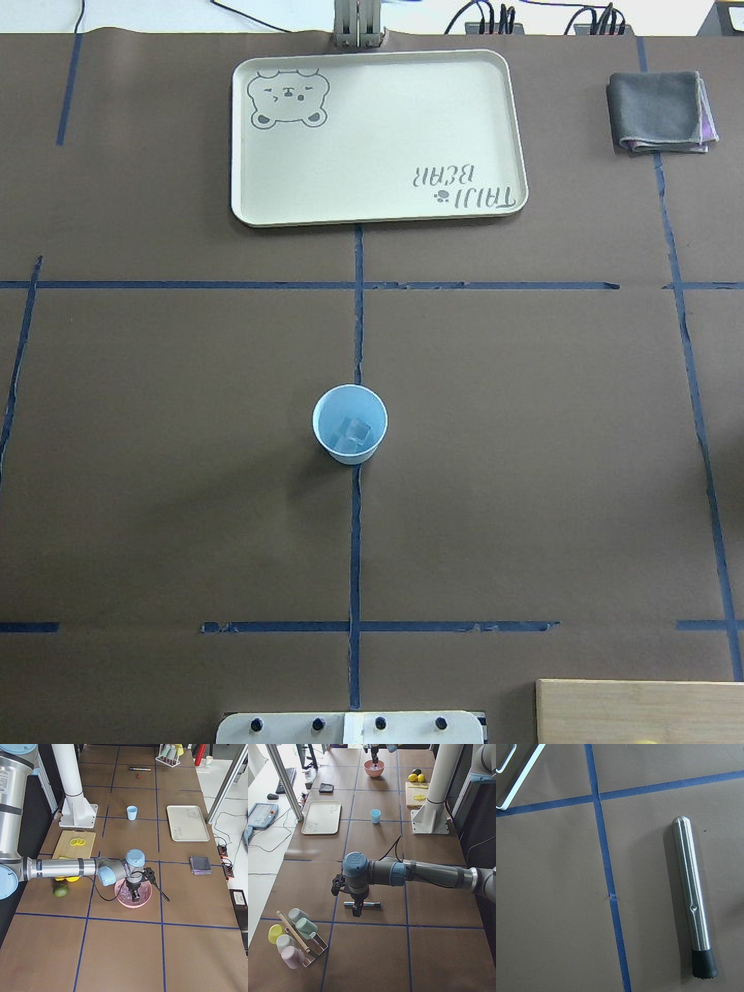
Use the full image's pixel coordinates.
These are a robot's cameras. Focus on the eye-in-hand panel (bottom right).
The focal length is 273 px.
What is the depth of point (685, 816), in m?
0.364
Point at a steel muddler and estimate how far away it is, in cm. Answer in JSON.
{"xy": [693, 903], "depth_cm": 34.8}
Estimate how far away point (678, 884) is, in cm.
36.5
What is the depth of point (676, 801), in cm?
36.4
